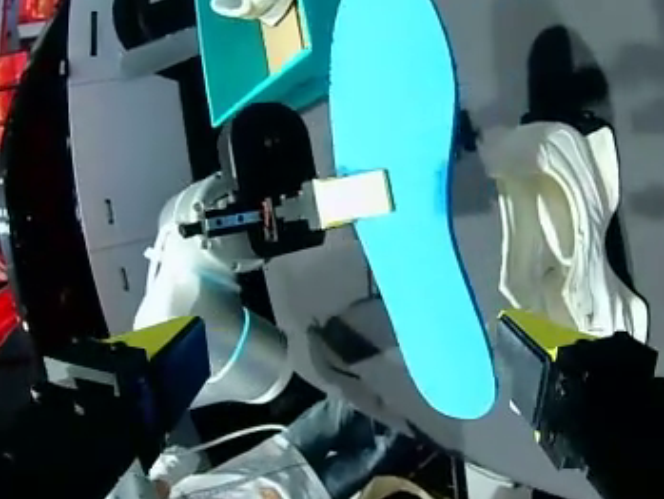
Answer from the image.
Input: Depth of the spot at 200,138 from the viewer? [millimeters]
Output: 2555 millimeters.
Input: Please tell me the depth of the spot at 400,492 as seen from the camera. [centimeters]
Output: 175.7 centimeters.
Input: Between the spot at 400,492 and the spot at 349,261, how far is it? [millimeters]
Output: 1648 millimeters.
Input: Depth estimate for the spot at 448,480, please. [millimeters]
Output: 1725 millimeters.
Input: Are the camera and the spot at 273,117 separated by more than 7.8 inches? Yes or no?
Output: Yes.
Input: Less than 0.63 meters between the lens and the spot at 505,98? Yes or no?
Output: Yes.
